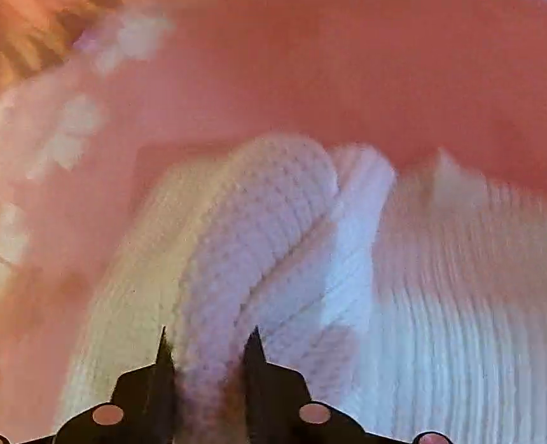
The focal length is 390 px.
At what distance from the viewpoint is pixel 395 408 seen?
14.7 centimetres

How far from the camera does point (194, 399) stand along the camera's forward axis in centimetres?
9.2

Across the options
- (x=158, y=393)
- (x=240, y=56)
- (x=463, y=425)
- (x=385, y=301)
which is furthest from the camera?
(x=240, y=56)

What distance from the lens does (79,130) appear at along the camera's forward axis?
342 millimetres

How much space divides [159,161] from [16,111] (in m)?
0.336

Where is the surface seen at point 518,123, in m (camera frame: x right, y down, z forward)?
(0.148, -0.059, 0.195)

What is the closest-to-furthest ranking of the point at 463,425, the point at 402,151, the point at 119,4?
the point at 463,425 → the point at 402,151 → the point at 119,4

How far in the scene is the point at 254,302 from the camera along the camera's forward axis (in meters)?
0.111

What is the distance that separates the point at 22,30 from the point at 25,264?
0.357 metres

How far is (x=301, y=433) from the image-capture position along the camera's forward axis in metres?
0.072

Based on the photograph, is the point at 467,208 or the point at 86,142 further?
the point at 86,142

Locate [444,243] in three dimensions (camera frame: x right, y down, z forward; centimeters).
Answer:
(8.4, 1.0, 17.8)

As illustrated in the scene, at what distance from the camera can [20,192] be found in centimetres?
33.2

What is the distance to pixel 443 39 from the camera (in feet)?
0.804

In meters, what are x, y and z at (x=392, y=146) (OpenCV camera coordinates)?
(0.069, -0.043, 0.215)

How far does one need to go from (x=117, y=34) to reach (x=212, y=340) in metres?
0.447

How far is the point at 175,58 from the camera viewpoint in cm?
34.1

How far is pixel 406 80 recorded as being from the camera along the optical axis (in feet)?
0.776

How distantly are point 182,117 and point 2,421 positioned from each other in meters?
0.271

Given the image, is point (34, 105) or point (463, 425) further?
point (34, 105)

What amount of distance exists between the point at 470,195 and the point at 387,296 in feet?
0.232

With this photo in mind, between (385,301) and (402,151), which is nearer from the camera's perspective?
(385,301)

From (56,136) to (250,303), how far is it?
0.346 metres
